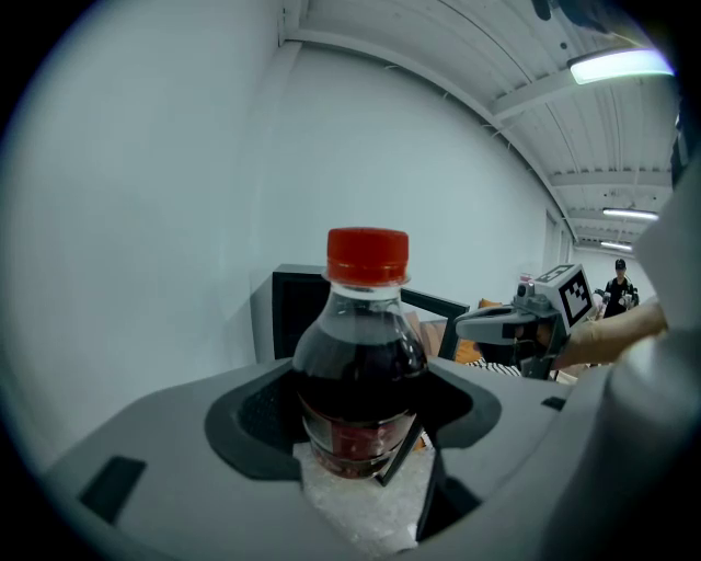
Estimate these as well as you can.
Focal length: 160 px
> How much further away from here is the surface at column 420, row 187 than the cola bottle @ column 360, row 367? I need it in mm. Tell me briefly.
974 mm, approximately.
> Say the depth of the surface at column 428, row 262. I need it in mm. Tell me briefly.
Approximately 1190 mm.
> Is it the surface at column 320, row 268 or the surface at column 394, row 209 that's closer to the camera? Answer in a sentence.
The closer one is the surface at column 320, row 268.
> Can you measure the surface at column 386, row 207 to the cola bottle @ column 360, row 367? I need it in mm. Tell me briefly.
~1090 mm
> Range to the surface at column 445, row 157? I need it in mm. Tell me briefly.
Roughly 1062 mm from the viewpoint.
